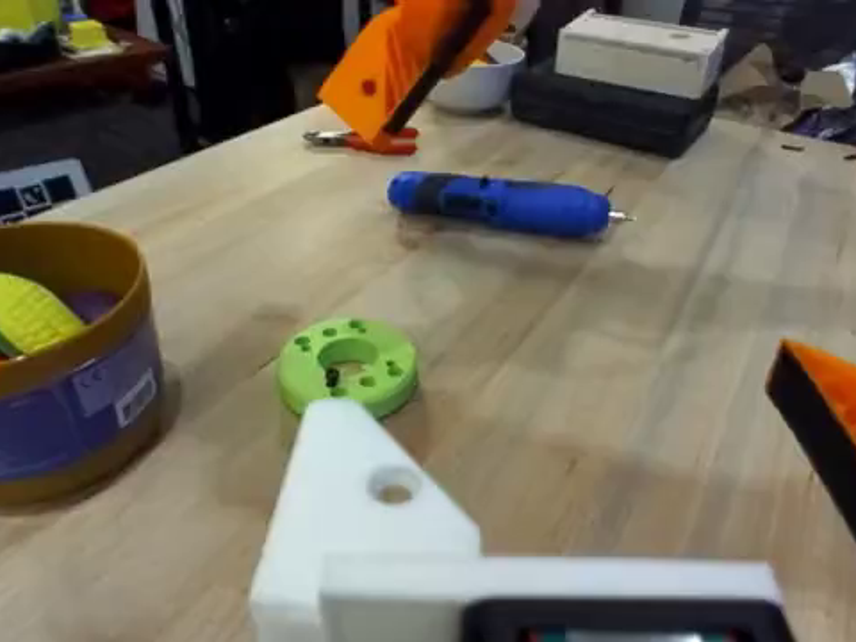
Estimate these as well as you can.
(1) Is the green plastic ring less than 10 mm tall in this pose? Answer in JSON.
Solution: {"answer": false}
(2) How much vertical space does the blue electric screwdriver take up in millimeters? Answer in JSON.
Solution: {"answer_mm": 42}
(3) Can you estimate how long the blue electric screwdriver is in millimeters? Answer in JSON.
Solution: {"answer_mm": 235}
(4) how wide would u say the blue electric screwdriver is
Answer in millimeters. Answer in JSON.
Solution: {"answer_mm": 43}
